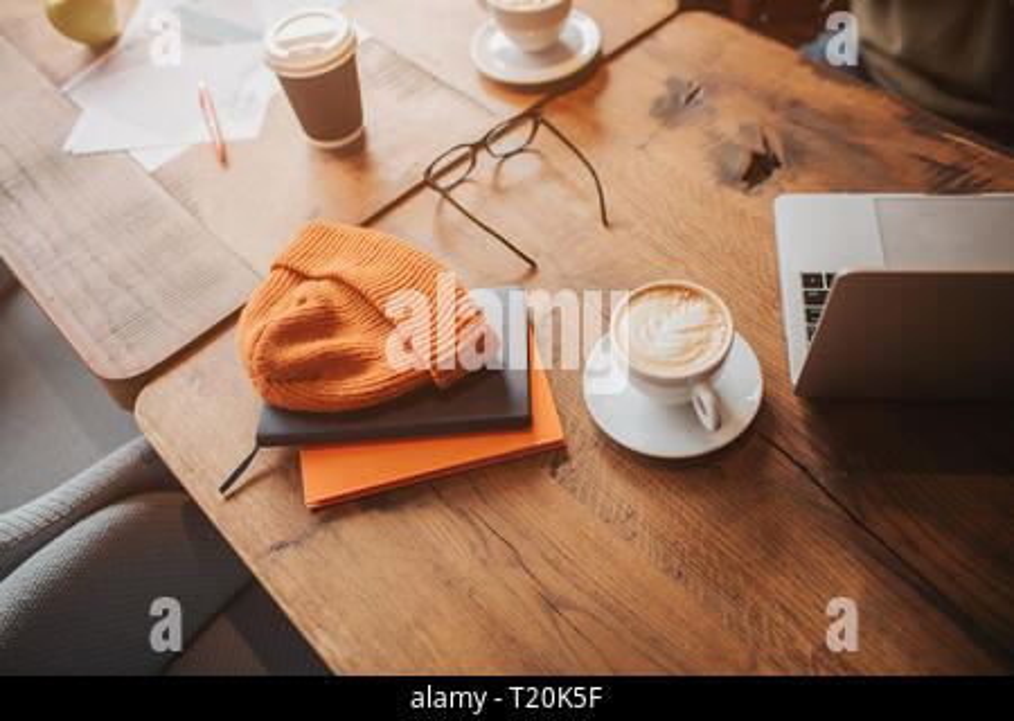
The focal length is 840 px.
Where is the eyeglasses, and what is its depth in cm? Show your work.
Position in the image: (499, 149)
Edge pixels: (424, 174), (582, 154)
Span in the image = sqrt((582 - 424)^2 + (174 - 154)^2) = 159 px
True span ≈ 16.3 cm
Distance from the camera = focal length * true span / span in the image = 840 * 16.3 / 159 = 86.1 cm
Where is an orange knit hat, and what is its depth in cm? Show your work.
Position in the image: (357, 323)
Edge pixels: (239, 327), (483, 316)
Span in the image = sqrt((483 - 239)^2 + (327 - 316)^2) = 244 px
True span ≈ 19.7 cm
Distance from the camera = focal length * true span / span in the image = 840 * 19.7 / 244 = 67.8 cm
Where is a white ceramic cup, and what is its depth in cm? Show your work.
Position in the image: (677, 381)
Edge pixels: (636, 289), (713, 429)
Span in the image = sqrt((713 - 636)^2 + (429 - 289)^2) = 160 px
True span ≈ 11.9 cm
Distance from the camera = focal length * true span / span in the image = 840 * 11.9 / 160 = 62.5 cm
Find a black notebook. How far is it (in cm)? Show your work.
Position in the image: (429, 402)
Edge pixels: (260, 444), (528, 357)
Span in the image = sqrt((528 - 260)^2 + (444 - 357)^2) = 282 px
True span ≈ 22.6 cm
Distance from the camera = focal length * true span / span in the image = 840 * 22.6 / 282 = 67.3 cm
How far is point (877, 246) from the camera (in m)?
0.735
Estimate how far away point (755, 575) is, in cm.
60.9
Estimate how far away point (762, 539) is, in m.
0.620
